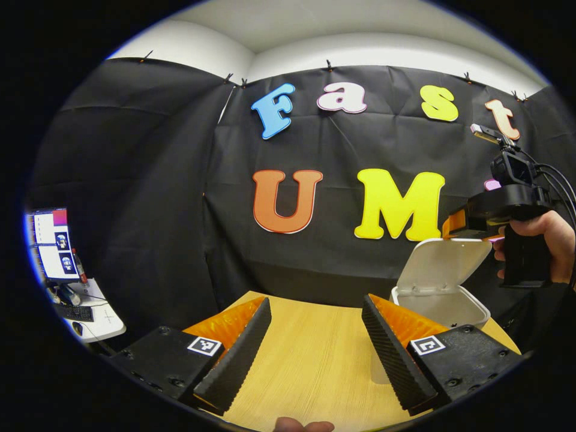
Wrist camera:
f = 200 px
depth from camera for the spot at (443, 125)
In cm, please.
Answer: 48.7 cm
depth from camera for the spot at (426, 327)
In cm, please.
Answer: 7.1 cm
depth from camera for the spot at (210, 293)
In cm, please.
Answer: 73.7 cm
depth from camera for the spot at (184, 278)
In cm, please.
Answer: 63.7 cm
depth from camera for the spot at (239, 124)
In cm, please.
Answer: 79.1 cm
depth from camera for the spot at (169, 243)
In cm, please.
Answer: 59.8 cm
